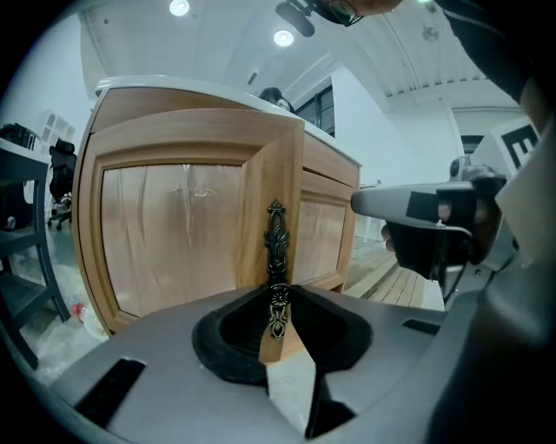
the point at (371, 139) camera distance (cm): 193
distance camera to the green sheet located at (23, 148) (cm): not in the image
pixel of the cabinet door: (182, 234)
